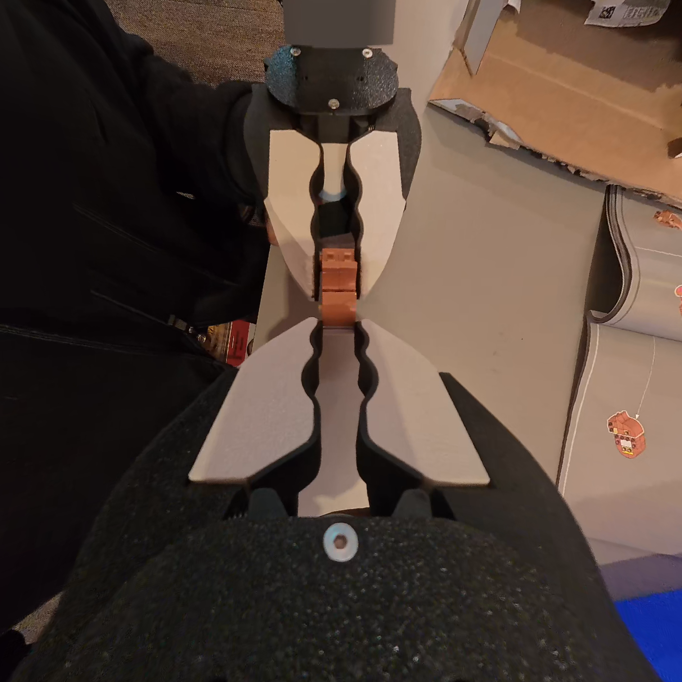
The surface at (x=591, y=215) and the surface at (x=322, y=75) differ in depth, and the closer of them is the surface at (x=322, y=75).
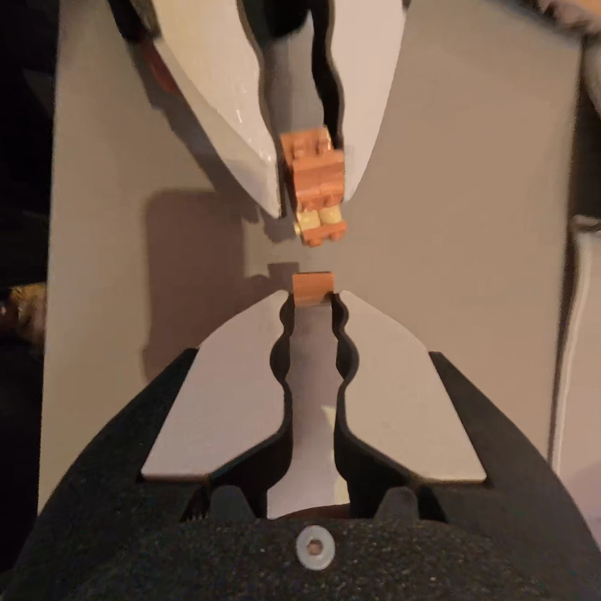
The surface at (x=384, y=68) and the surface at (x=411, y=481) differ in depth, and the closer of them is the surface at (x=411, y=481).
